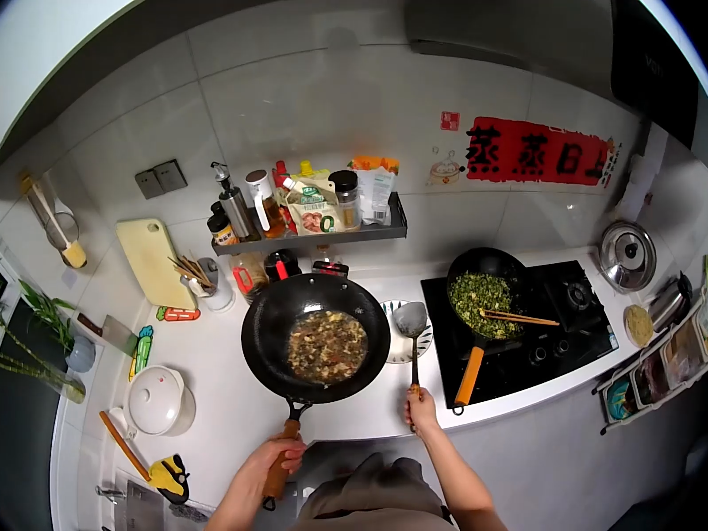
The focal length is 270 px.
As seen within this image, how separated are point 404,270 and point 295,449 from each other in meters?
0.795

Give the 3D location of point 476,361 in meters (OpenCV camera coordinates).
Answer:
(0.282, 0.219, 0.550)

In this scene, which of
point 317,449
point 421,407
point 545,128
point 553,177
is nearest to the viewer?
point 421,407

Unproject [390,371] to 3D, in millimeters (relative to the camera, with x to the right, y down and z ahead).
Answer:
(105, 299, 727)

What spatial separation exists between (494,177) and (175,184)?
2.923ft

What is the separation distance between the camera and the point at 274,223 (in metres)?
0.677

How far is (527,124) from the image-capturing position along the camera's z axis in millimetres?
560

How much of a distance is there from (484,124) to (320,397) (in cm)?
74.8

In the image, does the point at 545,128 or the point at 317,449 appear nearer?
the point at 545,128

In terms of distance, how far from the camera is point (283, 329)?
2.025ft

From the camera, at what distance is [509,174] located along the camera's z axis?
674 millimetres

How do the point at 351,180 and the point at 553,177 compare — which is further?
the point at 553,177

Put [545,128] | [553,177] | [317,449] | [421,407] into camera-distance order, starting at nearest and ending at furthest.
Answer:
1. [421,407]
2. [545,128]
3. [553,177]
4. [317,449]

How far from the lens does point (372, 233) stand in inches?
28.62

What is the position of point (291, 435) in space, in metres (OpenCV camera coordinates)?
(-0.104, 0.300, 0.404)

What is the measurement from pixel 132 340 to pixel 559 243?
73.71 inches

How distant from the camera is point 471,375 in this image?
527 mm

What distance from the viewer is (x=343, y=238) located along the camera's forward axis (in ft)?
2.501

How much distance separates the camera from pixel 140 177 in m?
0.573

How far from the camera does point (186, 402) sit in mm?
588

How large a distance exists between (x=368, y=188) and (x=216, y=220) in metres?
0.383

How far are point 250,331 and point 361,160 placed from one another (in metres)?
0.448
